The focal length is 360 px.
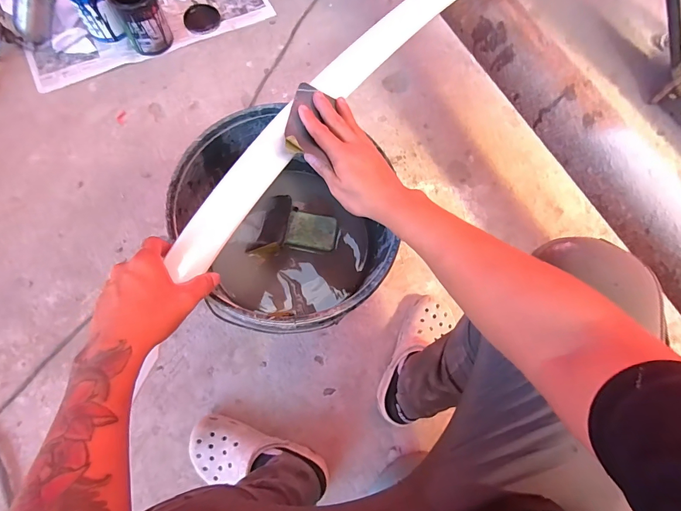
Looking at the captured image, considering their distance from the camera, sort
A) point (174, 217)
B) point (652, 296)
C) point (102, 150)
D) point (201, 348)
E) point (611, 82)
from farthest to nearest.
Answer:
point (611, 82), point (102, 150), point (201, 348), point (174, 217), point (652, 296)

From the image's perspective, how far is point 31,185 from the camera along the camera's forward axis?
2.499 feet

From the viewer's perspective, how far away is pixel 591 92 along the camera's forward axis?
25.25 inches

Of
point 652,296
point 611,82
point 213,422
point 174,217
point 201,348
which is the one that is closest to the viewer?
point 652,296

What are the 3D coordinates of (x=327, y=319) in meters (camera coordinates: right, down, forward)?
(-0.018, 0.078, 0.439)

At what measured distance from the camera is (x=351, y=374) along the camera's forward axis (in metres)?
0.713

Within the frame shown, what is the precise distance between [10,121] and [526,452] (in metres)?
1.186

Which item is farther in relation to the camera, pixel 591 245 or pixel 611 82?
pixel 611 82

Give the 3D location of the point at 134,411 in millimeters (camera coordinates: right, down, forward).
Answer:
(-375, 283, 632)

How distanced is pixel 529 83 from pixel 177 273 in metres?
0.686

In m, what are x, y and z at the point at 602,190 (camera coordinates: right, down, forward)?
(0.448, -0.112, 0.648)

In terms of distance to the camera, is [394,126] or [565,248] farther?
[394,126]

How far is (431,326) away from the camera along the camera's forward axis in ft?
2.322

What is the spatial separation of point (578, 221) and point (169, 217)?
0.864 metres

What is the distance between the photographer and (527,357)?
11.96 inches

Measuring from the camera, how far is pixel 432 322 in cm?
70.9

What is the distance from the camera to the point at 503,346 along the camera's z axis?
329 millimetres

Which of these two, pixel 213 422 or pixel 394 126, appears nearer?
pixel 213 422

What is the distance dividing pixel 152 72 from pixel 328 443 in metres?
0.952

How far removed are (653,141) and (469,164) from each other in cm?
47.6

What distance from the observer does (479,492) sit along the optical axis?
1.182ft

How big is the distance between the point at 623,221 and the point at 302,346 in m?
0.609

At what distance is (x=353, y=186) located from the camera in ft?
1.326
